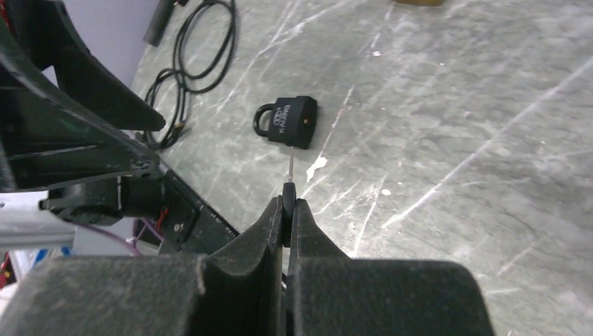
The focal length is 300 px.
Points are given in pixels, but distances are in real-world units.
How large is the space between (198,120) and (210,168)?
0.288 feet

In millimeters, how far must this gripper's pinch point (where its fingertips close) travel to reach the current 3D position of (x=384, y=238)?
159

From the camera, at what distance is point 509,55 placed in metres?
0.242

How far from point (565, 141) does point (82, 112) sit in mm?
325

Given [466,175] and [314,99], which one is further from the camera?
[314,99]

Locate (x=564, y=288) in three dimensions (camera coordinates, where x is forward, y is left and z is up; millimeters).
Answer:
(203, -177, -82)

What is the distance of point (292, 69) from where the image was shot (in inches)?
14.76

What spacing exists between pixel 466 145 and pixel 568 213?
0.081 meters

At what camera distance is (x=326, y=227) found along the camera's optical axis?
1.030 feet

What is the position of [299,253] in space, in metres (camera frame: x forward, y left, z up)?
(0.080, 0.001, -0.023)

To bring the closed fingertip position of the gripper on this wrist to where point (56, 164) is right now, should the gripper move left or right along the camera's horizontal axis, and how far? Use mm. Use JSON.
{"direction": "left", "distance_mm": 151}

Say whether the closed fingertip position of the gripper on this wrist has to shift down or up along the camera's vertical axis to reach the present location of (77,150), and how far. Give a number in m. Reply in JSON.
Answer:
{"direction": "up", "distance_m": 0.029}

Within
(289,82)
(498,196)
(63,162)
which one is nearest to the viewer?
(63,162)

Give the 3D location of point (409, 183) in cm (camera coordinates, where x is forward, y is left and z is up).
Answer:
(27.3, -9.7, -1.5)

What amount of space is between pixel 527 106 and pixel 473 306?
0.261m

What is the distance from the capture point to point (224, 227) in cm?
40.1

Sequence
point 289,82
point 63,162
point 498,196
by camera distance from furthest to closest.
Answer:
point 289,82 > point 498,196 > point 63,162

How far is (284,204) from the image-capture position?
0.132m

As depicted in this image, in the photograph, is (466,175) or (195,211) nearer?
(466,175)

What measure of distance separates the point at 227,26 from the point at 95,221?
334 mm

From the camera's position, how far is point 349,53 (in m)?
0.330

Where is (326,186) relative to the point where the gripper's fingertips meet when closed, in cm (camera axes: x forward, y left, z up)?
(17.2, -3.2, -0.2)

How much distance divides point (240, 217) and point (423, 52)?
0.914ft

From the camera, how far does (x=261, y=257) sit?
0.247 feet

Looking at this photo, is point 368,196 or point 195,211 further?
point 195,211

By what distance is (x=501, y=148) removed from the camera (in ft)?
0.772

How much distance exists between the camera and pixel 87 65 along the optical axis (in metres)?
0.241
